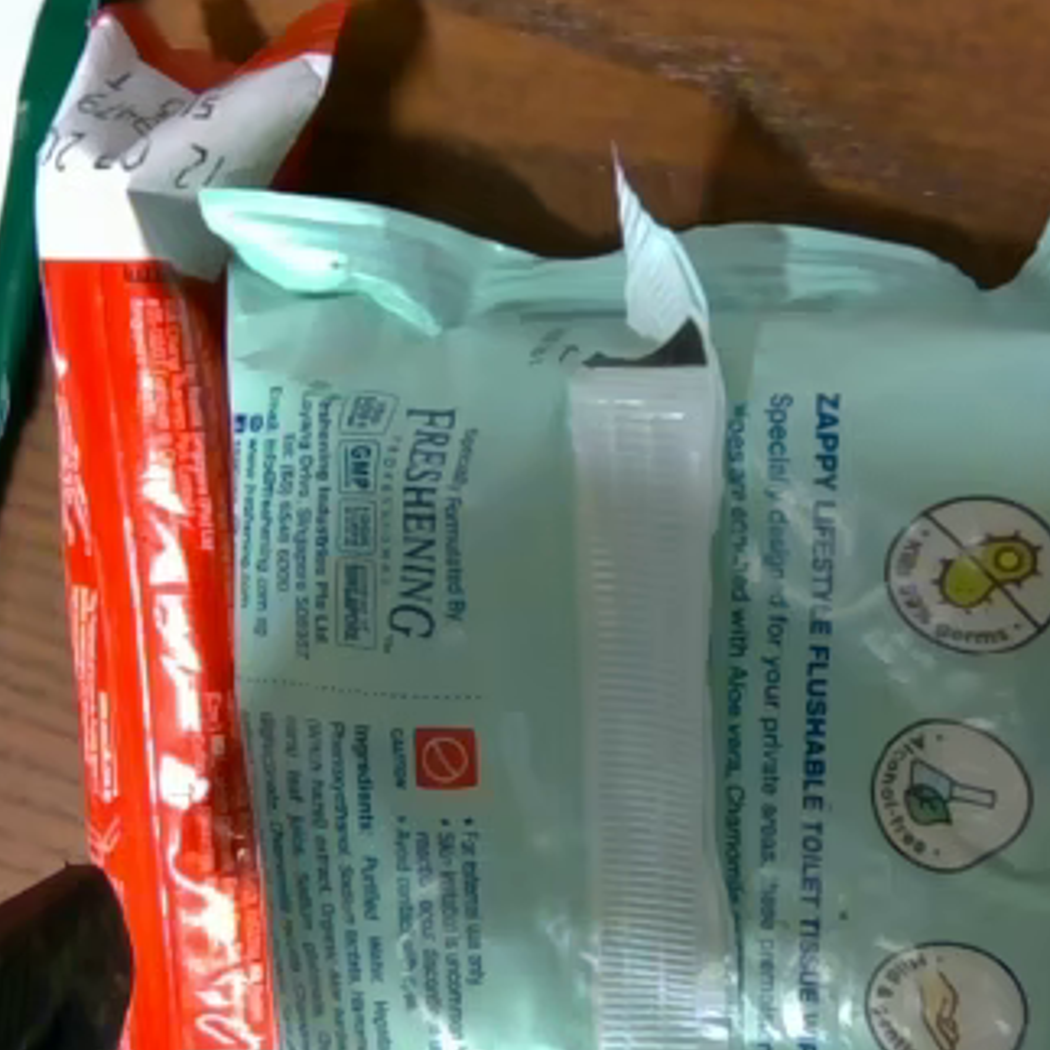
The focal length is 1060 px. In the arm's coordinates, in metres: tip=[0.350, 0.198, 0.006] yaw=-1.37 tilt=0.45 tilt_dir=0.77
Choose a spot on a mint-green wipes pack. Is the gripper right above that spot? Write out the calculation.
Mint-green wipes pack: at (632, 736)
Spot straight below the gripper: (638, 951)
Offset right in the picture ≈ 0.001 m
Offset up in the picture ≈ 0.022 m
Picture right, in the arm's axes = (cos(yaw), sin(yaw)) = (cos(-1.37), sin(-1.37)) = (0.199, -0.980)
Picture up, in the arm's axes = (-sin(yaw), cos(yaw)) = (0.980, 0.199)
Move = offset right × picture right + offset up × picture up = 0.001 × (0.199, -0.980) + 0.022 × (0.980, 0.199) = (0.022, 0.003) m
Target = tip + move = (0.350, 0.198) + (0.022, 0.003) = (0.372, 0.201) m
Distance to move = √(0.022² + 0.003²) = 0.022 m
Lined up (within 0.02 m)? 0.022 ≥ 0.02, so no
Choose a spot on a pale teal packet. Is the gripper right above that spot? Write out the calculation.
Pale teal packet: at (472, 433)
Spot straight below the gripper: (638, 951)
Offset right in the picture ≈ -0.011 m
Offset up in the picture ≈ 0.045 m
Picture right, in the arm's axes = (cos(yaw), sin(yaw)) = (cos(-1.37), sin(-1.37)) = (0.199, -0.980)
Picture up, in the arm's axes = (-sin(yaw), cos(yaw)) = (0.980, 0.199)
Move = offset right × picture right + offset up × picture up = -0.011 × (0.199, -0.980) + 0.045 × (0.980, 0.199) = (0.042, 0.020) m
Target = tip + move = (0.350, 0.198) + (0.042, 0.020) = (0.392, 0.218) m
Distance to move = √(0.042² + 0.020²) = 0.047 m
Lined up (within 0.02 m)? 0.047 ≥ 0.02, so no
